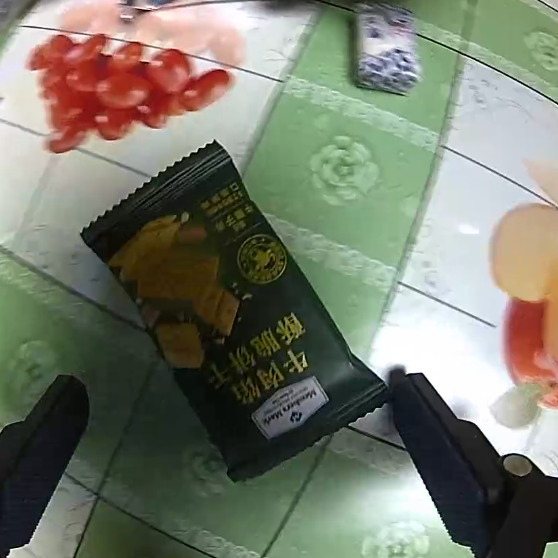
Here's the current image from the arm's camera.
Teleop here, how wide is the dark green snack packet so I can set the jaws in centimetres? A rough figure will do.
5
